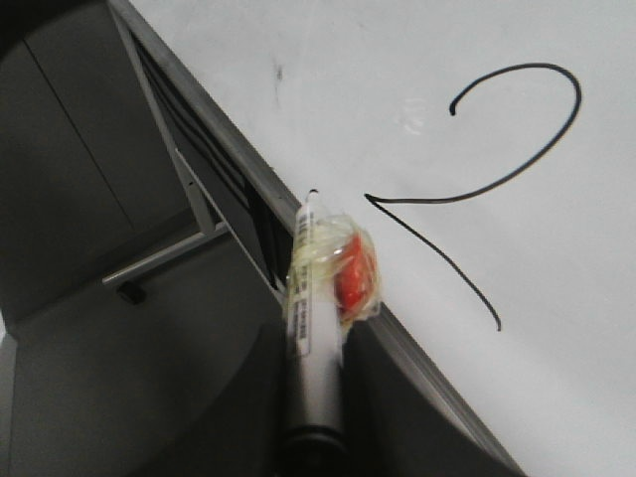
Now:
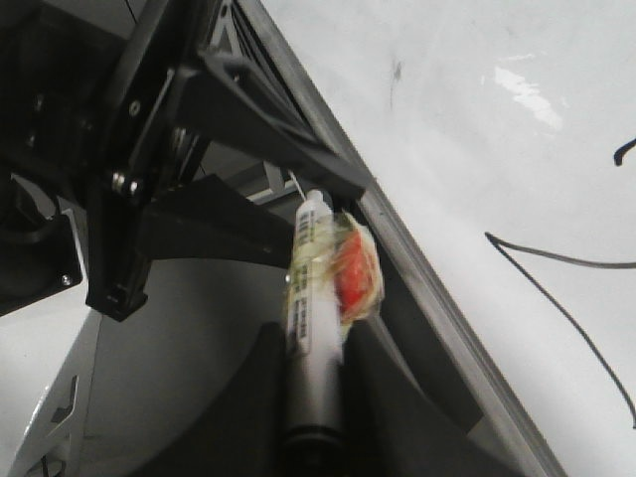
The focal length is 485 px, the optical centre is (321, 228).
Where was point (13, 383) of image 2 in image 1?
out of view
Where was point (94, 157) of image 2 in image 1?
moved
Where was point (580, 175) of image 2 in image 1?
[428, 129]
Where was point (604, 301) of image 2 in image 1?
[459, 228]
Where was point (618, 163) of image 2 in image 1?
[453, 113]
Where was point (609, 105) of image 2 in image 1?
[440, 69]
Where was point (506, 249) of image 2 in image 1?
[382, 205]
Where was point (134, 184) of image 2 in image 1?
moved
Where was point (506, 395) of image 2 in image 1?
[397, 329]
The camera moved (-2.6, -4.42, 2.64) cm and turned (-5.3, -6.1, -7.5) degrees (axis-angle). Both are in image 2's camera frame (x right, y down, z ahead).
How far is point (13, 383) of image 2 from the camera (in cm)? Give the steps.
Match in image 1: out of view, so can't triangulate
Depth ≈ 39.8 cm
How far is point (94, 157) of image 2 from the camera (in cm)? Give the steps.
Match in image 1: it moved, so can't triangulate
Depth ≈ 16.4 cm
